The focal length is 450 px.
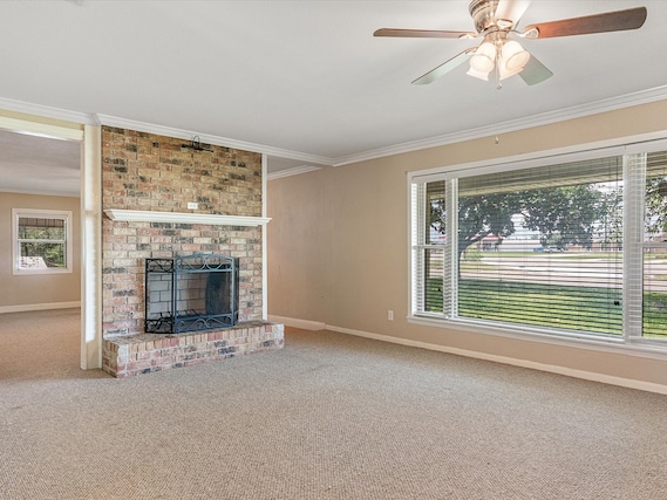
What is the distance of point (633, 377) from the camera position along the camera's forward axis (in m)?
3.61

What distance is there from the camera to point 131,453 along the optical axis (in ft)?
8.43

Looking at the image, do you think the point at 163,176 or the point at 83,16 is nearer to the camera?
the point at 83,16

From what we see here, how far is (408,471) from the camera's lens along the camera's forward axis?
2.31m

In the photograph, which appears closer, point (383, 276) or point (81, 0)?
point (81, 0)

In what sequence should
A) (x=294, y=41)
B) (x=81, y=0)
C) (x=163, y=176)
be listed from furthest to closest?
(x=163, y=176) > (x=294, y=41) > (x=81, y=0)

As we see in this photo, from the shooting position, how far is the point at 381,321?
5651mm

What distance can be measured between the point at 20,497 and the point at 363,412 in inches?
77.0

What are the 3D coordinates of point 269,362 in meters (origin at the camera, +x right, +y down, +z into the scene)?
(-0.65, 1.14, 4.55)

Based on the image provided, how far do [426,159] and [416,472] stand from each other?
3.67m

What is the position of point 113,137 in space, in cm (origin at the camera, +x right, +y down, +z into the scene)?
(-216, -110, 446)

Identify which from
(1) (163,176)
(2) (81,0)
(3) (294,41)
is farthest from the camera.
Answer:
(1) (163,176)

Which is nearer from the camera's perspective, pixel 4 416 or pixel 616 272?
pixel 4 416

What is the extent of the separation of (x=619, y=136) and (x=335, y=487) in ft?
11.6

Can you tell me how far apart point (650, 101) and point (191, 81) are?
3614 millimetres

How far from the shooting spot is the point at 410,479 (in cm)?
223

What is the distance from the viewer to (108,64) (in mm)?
3092

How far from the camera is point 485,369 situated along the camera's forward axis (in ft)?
13.8

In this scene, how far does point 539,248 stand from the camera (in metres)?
4.26

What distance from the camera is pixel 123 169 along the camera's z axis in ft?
14.9

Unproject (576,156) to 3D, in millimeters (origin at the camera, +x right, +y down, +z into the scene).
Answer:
(2193, -848, 3968)

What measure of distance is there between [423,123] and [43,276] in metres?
8.39

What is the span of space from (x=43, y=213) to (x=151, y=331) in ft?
20.7
